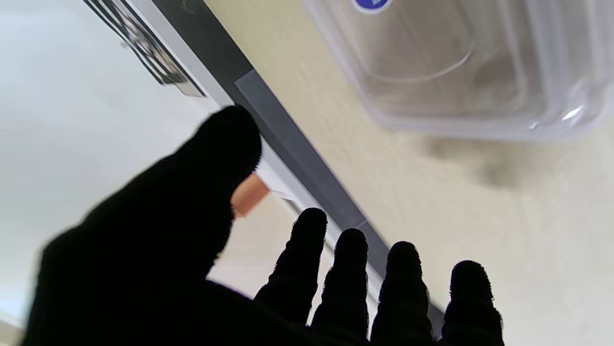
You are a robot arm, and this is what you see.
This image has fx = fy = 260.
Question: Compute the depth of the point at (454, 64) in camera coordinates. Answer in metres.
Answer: 0.11 m or so.

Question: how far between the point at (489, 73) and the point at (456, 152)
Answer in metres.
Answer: Somewhere around 0.05 m.

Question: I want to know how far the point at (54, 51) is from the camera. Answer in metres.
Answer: It's roughly 0.36 m from the lens.

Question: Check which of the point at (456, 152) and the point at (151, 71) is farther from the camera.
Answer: The point at (151, 71) is deeper.

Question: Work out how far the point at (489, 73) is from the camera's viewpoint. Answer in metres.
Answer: It's 0.10 m away.

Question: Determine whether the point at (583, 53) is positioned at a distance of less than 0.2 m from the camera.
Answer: yes

